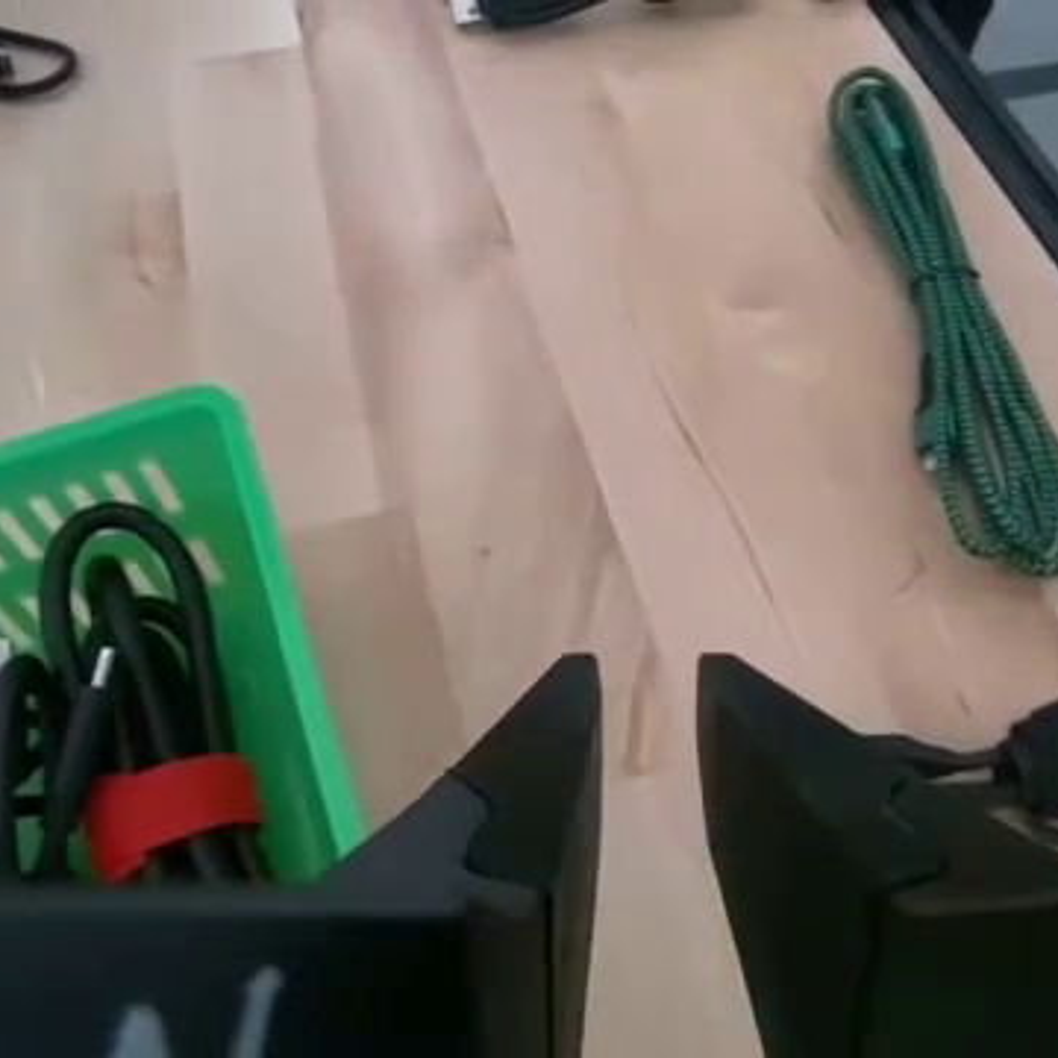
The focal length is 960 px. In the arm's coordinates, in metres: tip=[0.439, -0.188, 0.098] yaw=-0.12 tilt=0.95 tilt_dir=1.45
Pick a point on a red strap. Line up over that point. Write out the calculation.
Red strap: at (174, 812)
Where the gripper would land: (622, 906)
Gap right in the image ≈ -0.078 m
Gap up in the image ≈ 0.007 m
Image right, in the arm's axes = (cos(yaw), sin(yaw)) = (cos(-0.12), sin(-0.12)) = (0.993, -0.120)
Image up, in the arm's axes = (-sin(yaw), cos(yaw)) = (0.120, 0.993)
Move = gap right × image right + gap up × image up = -0.078 × (0.993, -0.120) + 0.007 × (0.120, 0.993) = (-0.077, 0.016) m
Target = tip + move = (0.439, -0.188) + (-0.077, 0.016) = (0.362, -0.172) m
Length of the move = √((-0.077)² + 0.016²) = 0.079 m
Lined up already (within 0.02 m)? 0.079 ≥ 0.02, so no
